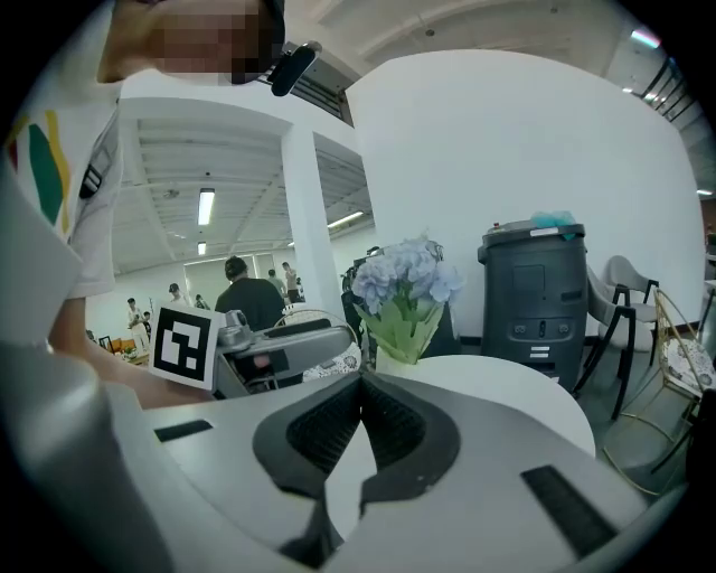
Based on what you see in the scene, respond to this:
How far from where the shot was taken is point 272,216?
3.397 metres

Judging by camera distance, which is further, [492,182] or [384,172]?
[384,172]

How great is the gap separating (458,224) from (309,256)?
4.393ft

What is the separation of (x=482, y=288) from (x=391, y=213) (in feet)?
3.969

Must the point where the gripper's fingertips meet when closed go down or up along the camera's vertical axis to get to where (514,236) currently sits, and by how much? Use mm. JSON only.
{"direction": "up", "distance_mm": 283}

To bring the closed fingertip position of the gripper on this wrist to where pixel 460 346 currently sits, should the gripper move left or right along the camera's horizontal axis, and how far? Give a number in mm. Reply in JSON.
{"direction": "right", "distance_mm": 857}

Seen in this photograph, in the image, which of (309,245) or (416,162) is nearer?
(309,245)

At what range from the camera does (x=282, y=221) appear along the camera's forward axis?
3.780 meters

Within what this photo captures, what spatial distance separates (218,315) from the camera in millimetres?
112

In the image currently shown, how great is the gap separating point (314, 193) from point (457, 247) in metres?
1.352

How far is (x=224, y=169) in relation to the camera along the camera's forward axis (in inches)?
61.78

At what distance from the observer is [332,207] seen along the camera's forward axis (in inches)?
147.80

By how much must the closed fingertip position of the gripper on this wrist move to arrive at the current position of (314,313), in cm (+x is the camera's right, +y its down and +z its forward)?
(-33.2, 14.3, 112.3)

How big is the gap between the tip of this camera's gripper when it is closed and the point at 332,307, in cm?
125.9

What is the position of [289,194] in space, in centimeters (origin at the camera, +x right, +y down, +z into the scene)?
(-60.2, -79.2, 126.4)

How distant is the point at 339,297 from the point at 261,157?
6.742 ft

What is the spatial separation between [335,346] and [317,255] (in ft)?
3.860

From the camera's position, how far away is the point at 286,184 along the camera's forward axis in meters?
1.267

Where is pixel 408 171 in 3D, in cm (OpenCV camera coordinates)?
(50.3, -120.1, 151.6)

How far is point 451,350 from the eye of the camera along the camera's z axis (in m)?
1.173

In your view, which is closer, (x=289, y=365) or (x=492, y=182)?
(x=289, y=365)

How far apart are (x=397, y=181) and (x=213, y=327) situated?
1.977 meters

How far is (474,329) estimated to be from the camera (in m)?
1.468

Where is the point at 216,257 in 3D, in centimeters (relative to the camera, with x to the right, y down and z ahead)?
(-416.1, -86.0, 399.0)

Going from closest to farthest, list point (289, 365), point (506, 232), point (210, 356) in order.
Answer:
point (210, 356) → point (289, 365) → point (506, 232)

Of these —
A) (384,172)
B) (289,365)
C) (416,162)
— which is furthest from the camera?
(384,172)

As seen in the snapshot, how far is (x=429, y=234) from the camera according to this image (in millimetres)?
1564
